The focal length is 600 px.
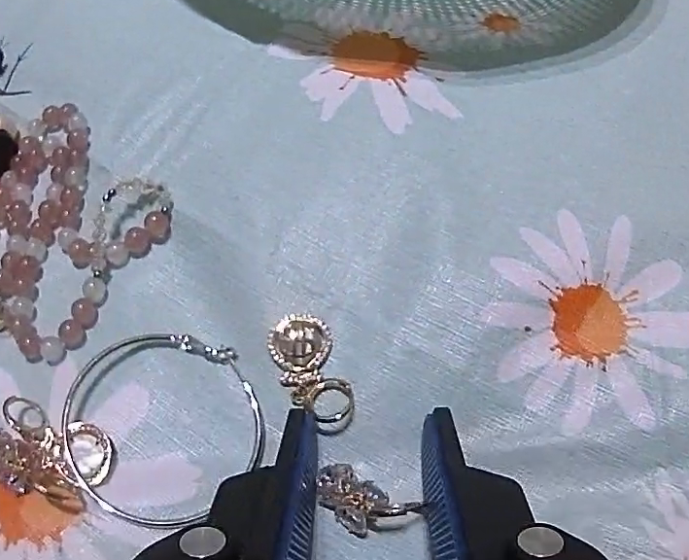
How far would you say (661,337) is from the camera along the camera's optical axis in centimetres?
12.5

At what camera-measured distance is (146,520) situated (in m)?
0.11

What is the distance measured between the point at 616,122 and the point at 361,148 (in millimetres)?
78

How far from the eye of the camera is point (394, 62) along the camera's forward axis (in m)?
0.17

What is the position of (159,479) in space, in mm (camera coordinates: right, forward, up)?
(-38, 113, -41)

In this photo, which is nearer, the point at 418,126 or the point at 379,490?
the point at 379,490

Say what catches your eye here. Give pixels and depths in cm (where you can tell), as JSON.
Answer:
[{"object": "thin silver hoop", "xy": [164, 426]}, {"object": "round gold pendant earring", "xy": [305, 353], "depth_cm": 12.8}, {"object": "small crystal-and-gold charm earring", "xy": [357, 499], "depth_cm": 11.2}]

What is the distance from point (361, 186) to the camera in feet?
0.49

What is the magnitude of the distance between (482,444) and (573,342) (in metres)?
0.03

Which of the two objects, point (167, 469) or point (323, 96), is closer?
point (167, 469)

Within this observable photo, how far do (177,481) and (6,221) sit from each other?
90mm

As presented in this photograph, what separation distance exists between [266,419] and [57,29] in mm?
164

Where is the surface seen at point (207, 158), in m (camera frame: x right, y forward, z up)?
(-0.037, 0.155, 0.032)

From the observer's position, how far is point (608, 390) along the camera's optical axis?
120mm

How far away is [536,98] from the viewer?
0.545ft

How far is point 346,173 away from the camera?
0.15 meters

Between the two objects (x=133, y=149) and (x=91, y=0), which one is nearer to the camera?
(x=133, y=149)

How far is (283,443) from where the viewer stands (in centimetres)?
10.7
